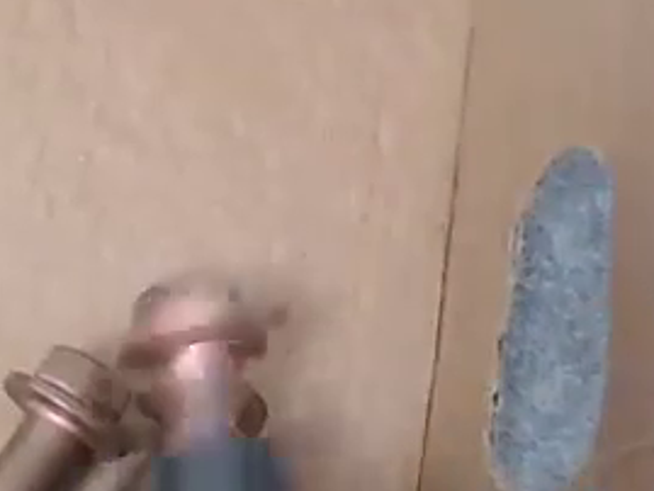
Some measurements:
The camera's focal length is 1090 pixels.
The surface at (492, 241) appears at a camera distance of 17.2 cm.
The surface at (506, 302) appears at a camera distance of 16.3 cm.
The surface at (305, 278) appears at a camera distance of 17.9 cm.
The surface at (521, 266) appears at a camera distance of 16.2 cm.
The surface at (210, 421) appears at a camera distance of 14.8 cm.
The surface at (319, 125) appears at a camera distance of 19.0 cm.
